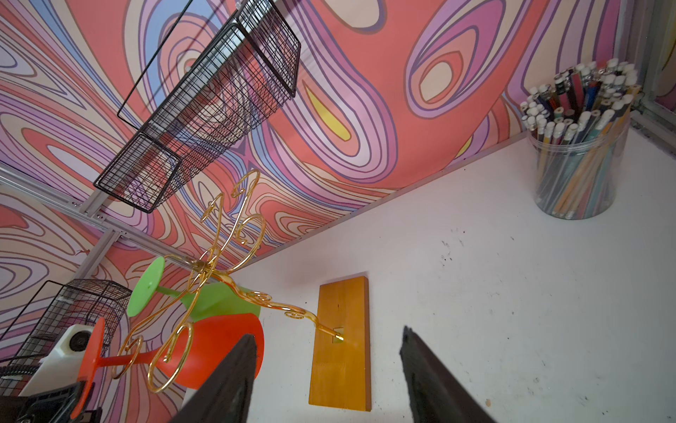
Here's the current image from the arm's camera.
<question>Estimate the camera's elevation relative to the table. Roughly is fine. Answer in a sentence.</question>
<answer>The camera is 43 cm above the table.</answer>
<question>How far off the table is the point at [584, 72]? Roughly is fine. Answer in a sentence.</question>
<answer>Relative to the table, the height of the point at [584, 72] is 18 cm.</answer>
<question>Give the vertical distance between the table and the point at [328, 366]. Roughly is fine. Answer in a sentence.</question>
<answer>The point at [328, 366] is 2 cm above the table.</answer>
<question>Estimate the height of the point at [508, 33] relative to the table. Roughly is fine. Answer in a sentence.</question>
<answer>The point at [508, 33] is 18 cm above the table.</answer>
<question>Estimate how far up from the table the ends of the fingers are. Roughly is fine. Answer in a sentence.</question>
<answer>The fingertips are 35 cm off the table.</answer>
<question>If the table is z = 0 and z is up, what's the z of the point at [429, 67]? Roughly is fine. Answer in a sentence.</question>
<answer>The point at [429, 67] is 21 cm above the table.</answer>
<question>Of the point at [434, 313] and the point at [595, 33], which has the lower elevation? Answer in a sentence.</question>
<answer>Of the point at [434, 313] and the point at [595, 33], the point at [434, 313] is lower.</answer>
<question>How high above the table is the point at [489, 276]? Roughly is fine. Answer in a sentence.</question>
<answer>Measured up from the table, the point at [489, 276] is at 0 cm.</answer>
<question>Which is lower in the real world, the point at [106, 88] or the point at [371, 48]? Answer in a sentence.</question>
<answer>The one that's lower is the point at [371, 48].</answer>
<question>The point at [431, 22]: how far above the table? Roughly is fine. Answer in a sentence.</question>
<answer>Measured up from the table, the point at [431, 22] is at 26 cm.</answer>
